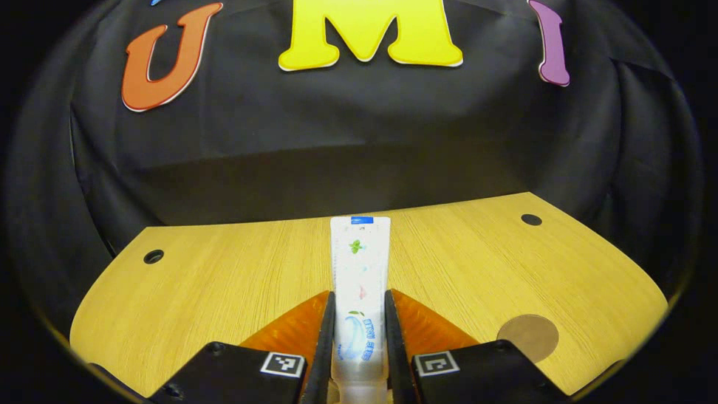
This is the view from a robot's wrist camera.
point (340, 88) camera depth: 35.5 cm
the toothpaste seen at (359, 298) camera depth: 12.3 cm
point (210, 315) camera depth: 22.6 cm
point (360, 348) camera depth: 11.4 cm
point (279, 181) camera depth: 41.8 cm
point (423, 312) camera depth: 11.2 cm
